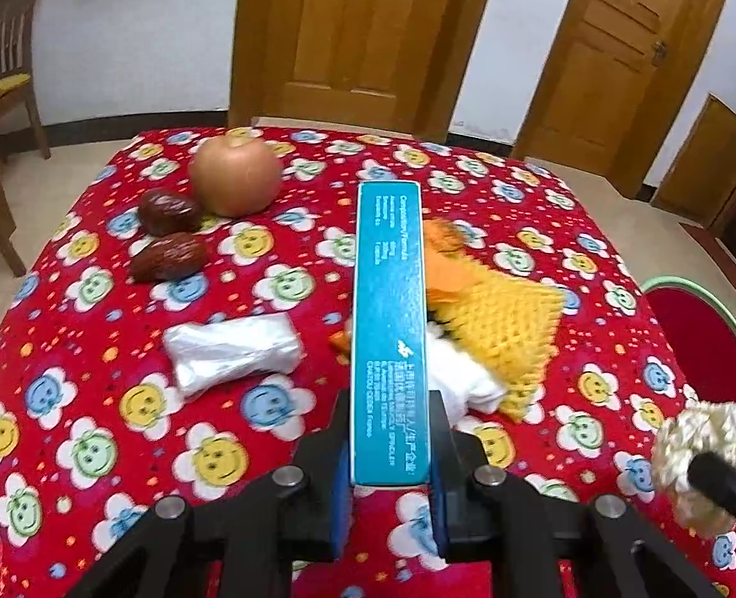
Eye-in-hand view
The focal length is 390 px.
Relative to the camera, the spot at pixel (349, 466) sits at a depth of 8.7 centimetres.
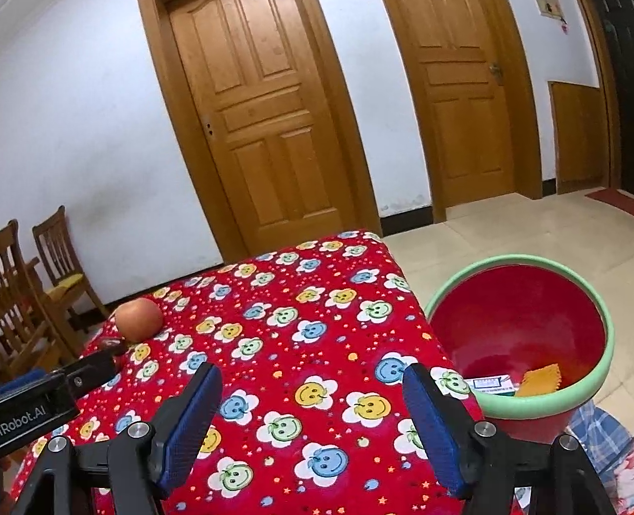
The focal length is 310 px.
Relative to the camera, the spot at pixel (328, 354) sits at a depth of 28.9 centimetres.
